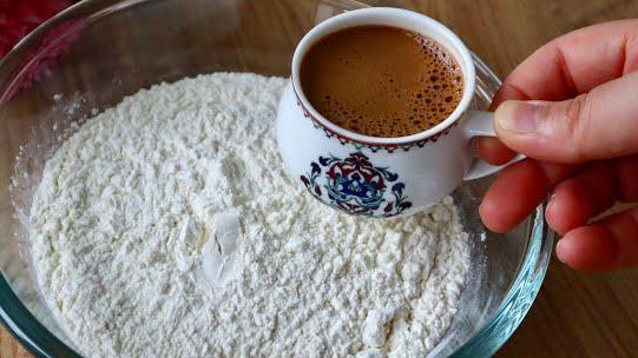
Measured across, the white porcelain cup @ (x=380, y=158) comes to 71 mm.
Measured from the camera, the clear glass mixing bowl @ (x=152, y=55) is 559 mm away.
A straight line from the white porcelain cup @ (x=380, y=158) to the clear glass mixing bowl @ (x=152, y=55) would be 139 mm long.
